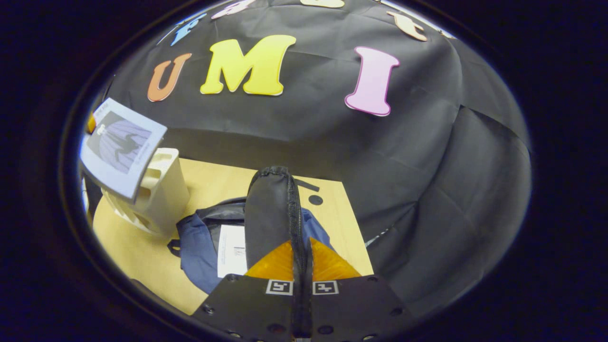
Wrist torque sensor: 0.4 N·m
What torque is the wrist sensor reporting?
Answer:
0.4 N·m
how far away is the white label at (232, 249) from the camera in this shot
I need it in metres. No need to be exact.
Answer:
0.33 m.
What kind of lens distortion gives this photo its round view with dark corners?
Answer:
Fisheye distortion
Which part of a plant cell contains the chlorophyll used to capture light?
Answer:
The chloroplast
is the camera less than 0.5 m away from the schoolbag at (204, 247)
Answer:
Yes.
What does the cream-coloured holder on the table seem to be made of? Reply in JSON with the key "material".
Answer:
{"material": "plastic"}
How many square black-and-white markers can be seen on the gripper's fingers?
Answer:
There are two square markers.
